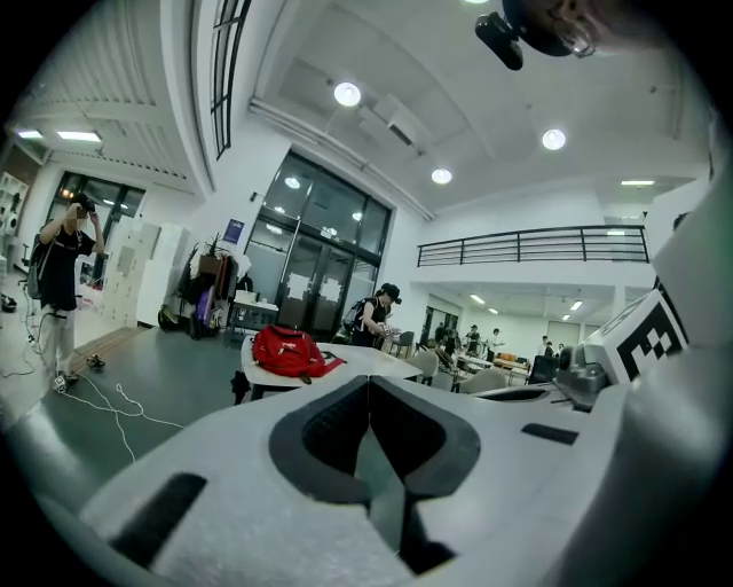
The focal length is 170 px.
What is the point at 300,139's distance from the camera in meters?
3.164

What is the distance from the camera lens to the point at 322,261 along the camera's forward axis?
13.580ft

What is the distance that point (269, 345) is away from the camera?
0.782m

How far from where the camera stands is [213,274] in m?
2.185

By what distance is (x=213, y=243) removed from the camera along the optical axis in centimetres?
221.8

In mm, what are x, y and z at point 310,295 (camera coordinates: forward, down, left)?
(4003, 76, 1324)

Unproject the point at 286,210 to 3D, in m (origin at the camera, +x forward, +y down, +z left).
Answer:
(3.557, -1.881, 1.832)

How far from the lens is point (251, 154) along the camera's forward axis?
2651mm

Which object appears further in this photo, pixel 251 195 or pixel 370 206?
pixel 370 206

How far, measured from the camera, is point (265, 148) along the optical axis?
2.801m

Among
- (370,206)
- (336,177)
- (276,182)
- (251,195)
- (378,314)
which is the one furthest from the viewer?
(370,206)

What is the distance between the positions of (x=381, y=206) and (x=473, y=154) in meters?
3.014

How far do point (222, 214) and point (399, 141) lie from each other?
13.542 feet

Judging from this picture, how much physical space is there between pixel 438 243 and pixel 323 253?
3421 mm

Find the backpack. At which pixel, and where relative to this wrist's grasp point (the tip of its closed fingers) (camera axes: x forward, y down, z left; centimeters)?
[286, 351], offset (67.7, 24.1, 40.2)

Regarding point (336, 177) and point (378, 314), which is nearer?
point (378, 314)

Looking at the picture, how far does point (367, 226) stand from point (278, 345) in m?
4.705

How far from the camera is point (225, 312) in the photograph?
2582mm
